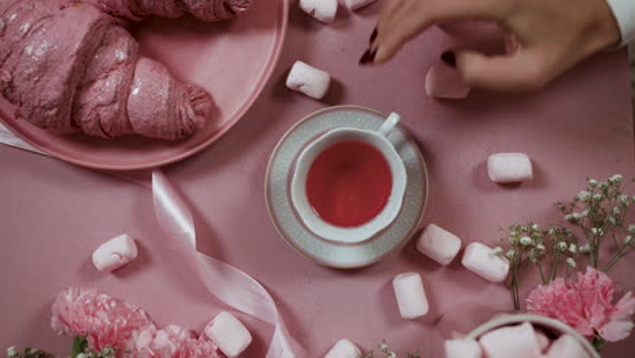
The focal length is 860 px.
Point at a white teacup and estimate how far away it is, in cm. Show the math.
Location: (392, 198)
Edge pixels: (314, 232), (399, 117)
Size in pixels = sqrt((399 - 314)**2 + (232 - 117)**2) = 143 px
True size ~ 11.2 cm
Distance from the camera = focal length * true size / size in pixels = 860 * 11.2 / 143 = 67.4 cm
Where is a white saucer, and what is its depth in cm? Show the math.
Location: (318, 243)
Edge pixels: (276, 147), (410, 236)
Size in pixels = sqrt((410 - 276)**2 + (236 - 147)**2) = 161 px
True size ~ 13.2 cm
Distance from the camera = focal length * true size / size in pixels = 860 * 13.2 / 161 = 70.5 cm
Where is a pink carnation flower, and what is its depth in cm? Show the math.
Location: (98, 319)
Edge pixels: (52, 308), (154, 326)
Size in pixels = sqrt((154 - 52)**2 + (326 - 308)**2) = 104 px
True size ~ 8.2 cm
Distance from the camera = focal length * true size / size in pixels = 860 * 8.2 / 104 = 67.8 cm
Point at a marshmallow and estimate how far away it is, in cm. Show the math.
Location: (485, 262)
Edge pixels: (466, 250), (506, 275)
Size in pixels = sqrt((506 - 466)**2 + (275 - 250)**2) = 47 px
True size ~ 3.9 cm
Distance from the camera = focal length * true size / size in pixels = 860 * 3.9 / 47 = 71.4 cm
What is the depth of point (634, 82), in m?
0.732
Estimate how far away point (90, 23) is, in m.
0.665
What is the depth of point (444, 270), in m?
0.721
